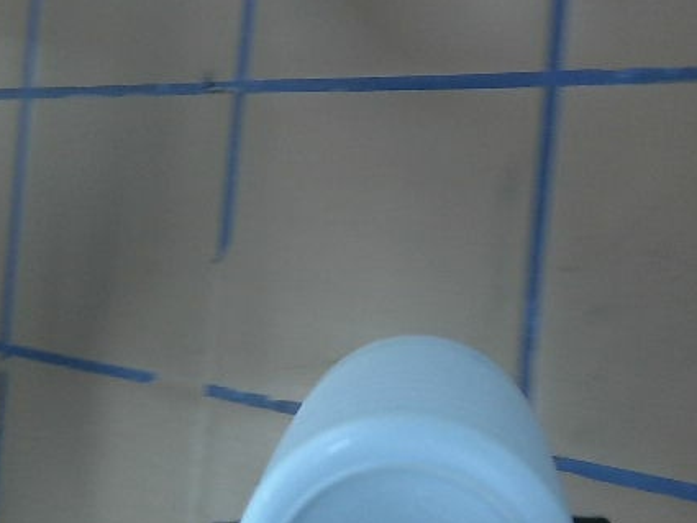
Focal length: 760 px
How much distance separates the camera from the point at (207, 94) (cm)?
62.3 centimetres.
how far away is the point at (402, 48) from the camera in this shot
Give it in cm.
53.6 centimetres.
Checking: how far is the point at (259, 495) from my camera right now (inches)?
4.9 inches.
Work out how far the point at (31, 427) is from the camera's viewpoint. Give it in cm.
70.5 centimetres.
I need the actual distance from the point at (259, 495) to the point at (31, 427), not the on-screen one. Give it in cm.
65.6 centimetres.
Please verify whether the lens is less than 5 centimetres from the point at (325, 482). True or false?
False.
